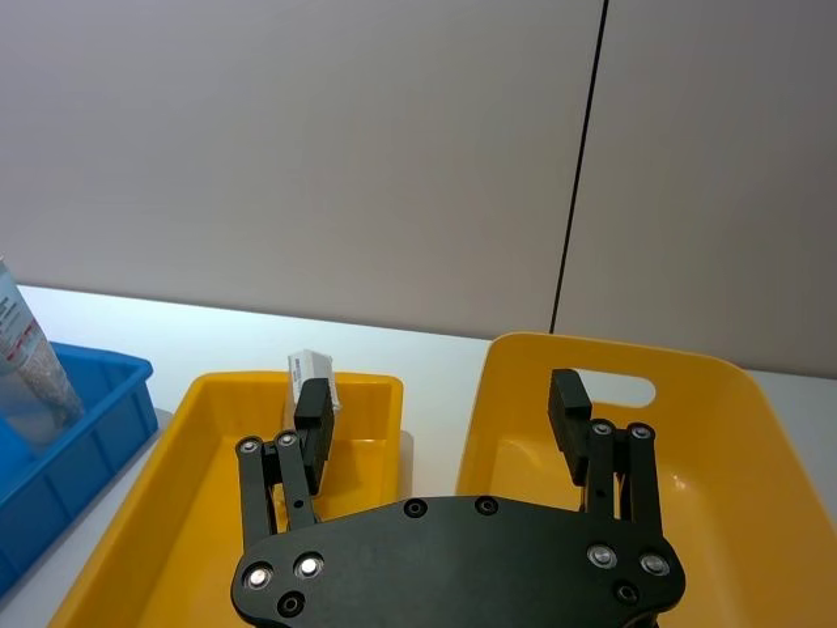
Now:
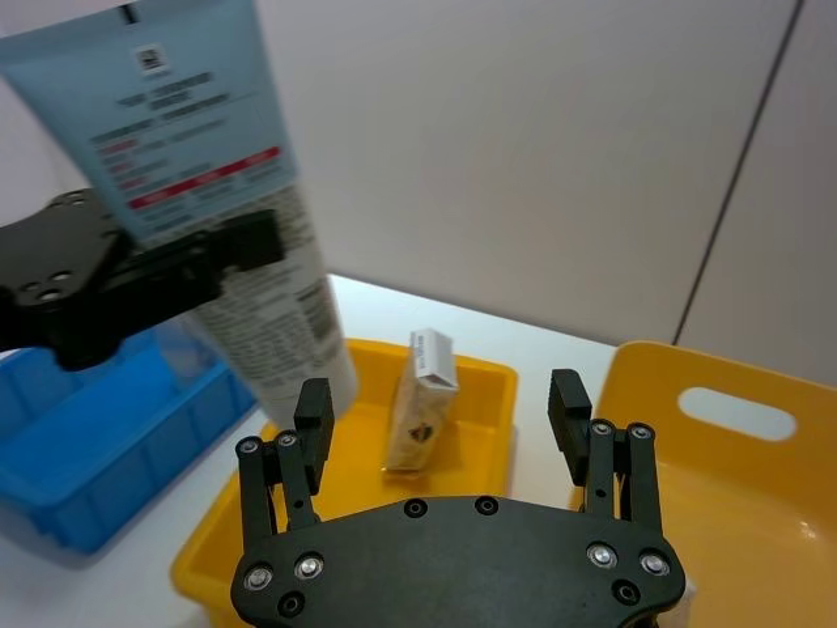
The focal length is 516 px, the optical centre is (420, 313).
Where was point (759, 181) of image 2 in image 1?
[597, 173]
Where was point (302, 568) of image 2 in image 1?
on the gripper
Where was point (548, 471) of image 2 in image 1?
[446, 473]
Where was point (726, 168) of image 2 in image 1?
[568, 163]
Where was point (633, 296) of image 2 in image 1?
[507, 291]
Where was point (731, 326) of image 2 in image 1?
[596, 308]
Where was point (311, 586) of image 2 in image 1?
on the gripper
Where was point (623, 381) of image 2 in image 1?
[501, 373]
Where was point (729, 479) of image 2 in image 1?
hidden
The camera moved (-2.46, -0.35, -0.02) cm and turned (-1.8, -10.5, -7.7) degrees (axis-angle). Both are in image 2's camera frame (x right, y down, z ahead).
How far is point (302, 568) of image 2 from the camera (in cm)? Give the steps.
Same point in image 1: it moves with the camera, so can't triangulate
Depth ≈ 10.8 cm
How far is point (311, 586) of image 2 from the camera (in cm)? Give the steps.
Same point in image 1: it moves with the camera, so can't triangulate
Depth ≈ 10.3 cm
